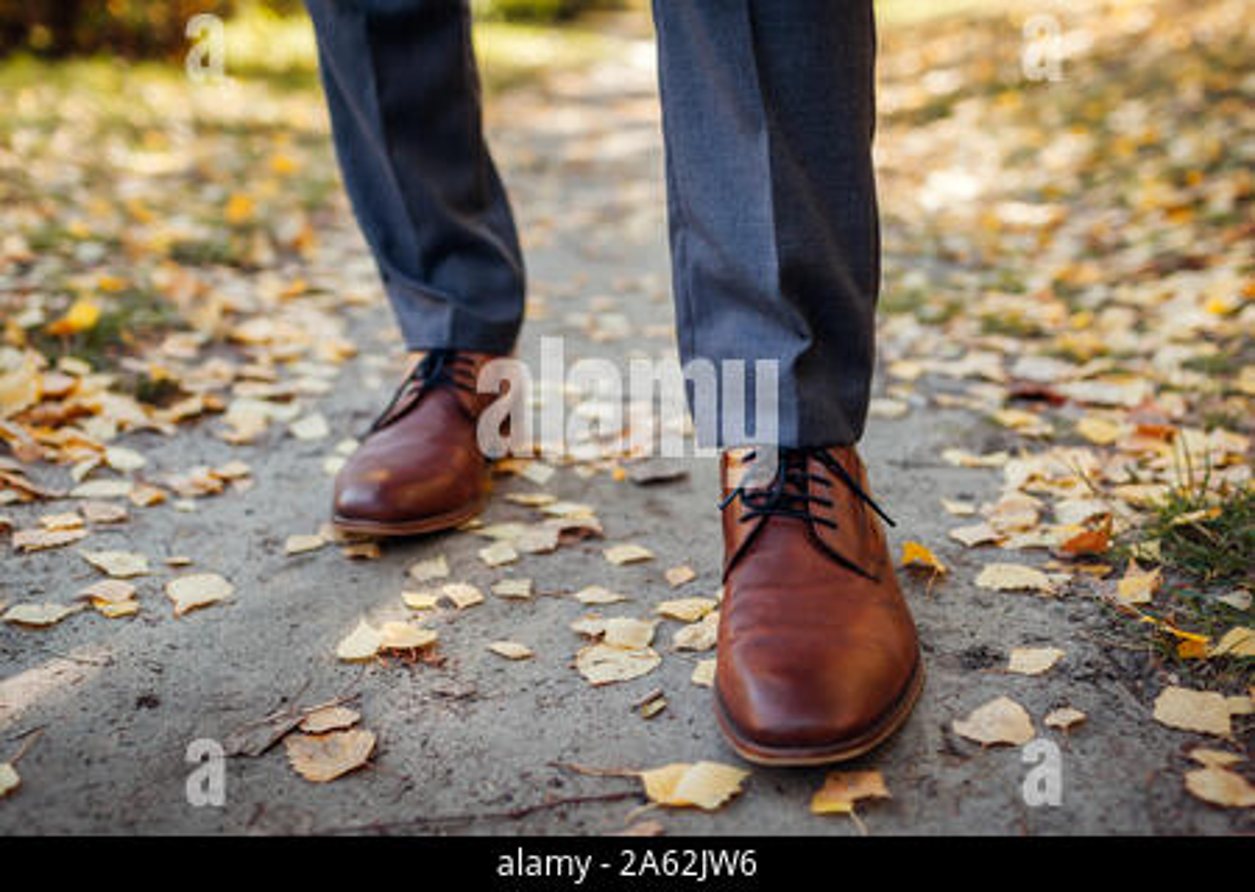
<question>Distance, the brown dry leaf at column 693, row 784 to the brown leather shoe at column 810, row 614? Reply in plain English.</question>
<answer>Going straight from the brown dry leaf at column 693, row 784 to the brown leather shoe at column 810, row 614 covers 11.7 centimeters.</answer>
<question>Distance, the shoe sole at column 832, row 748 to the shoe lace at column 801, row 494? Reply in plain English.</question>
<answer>Going straight from the shoe sole at column 832, row 748 to the shoe lace at column 801, row 494 covers 15.8 centimeters.</answer>
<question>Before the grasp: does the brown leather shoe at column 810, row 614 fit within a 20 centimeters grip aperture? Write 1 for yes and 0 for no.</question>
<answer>1</answer>
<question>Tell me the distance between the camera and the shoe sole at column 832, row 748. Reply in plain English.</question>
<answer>In this image, the depth of the shoe sole at column 832, row 748 is roughly 69.2 centimeters.</answer>
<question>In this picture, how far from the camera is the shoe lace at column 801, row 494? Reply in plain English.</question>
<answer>From the lens, the shoe lace at column 801, row 494 is about 78.6 centimeters away.</answer>
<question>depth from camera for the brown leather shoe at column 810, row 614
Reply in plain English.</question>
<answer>Measured from the camera, the brown leather shoe at column 810, row 614 is 74.3 centimeters away.</answer>
